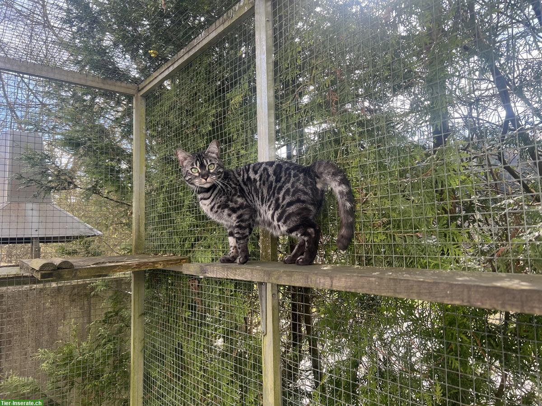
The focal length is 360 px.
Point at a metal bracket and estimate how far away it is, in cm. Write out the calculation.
Location: (263, 306)
Endpoints: (262, 282), (263, 335)
Span in pixels = √((263 − 262)² + (335 − 282)²) = 53 px
Physical span ≈ 14.9 cm
Depth = focal length × physical span ÷ span in pixels = 360 × 14.9 ÷ 53 = 101.2 cm
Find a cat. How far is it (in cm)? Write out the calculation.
Location: (268, 200)
Endpoints: (185, 180), (352, 221)
Span in pixels = √((352 − 185)² + (221 − 180)²) = 172 px
Physical span ≈ 49.3 cm
Depth = focal length × physical span ÷ span in pixels = 360 × 49.3 ÷ 172 = 103.2 cm
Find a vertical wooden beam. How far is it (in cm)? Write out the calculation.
Location: (138, 177)
Endpoints: (138, 94), (138, 252)
Span in pixels = 252 − 94 = 158 px
Physical span ≈ 73.3 cm
Depth = focal length × physical span ÷ span in pixels = 360 × 73.3 ÷ 158 = 167.0 cm
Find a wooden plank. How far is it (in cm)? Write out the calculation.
Location: (104, 266)
Endpoints: (22, 271), (187, 258)
Span in pixels = √((187 − 22)² + (271 − 258)²) = 166 px
Physical span ≈ 56.0 cm
Depth = focal length × physical span ÷ span in pixels = 360 × 56.0 ÷ 166 = 121.4 cm
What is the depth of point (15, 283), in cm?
143.0
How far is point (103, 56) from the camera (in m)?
1.449
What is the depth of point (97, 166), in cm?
163.2
